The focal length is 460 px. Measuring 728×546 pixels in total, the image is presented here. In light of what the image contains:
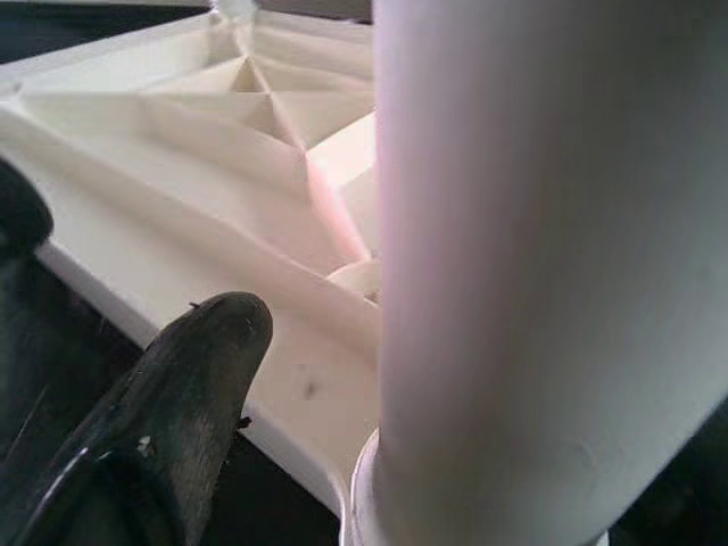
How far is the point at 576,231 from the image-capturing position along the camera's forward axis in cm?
4.2

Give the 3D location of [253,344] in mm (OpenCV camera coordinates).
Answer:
(-21, 15, 86)

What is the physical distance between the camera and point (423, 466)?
0.062 m

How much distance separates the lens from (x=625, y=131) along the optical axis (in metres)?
0.037

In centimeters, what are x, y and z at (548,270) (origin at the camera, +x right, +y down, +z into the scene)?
(1.8, 0.0, 4.4)

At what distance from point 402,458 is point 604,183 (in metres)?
0.046

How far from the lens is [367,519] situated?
0.258 ft

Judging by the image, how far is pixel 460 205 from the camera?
0.042 metres

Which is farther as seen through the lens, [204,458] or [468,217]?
[204,458]

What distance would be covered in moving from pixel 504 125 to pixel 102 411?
0.060m

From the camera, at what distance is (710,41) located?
0.033 meters

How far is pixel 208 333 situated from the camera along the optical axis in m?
0.075

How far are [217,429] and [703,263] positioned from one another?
0.066 meters

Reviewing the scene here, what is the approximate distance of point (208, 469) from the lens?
65 millimetres

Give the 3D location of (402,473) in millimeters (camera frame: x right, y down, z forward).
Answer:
(6, 30, 67)

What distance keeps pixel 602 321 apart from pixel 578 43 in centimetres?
3.1

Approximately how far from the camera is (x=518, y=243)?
0.041m
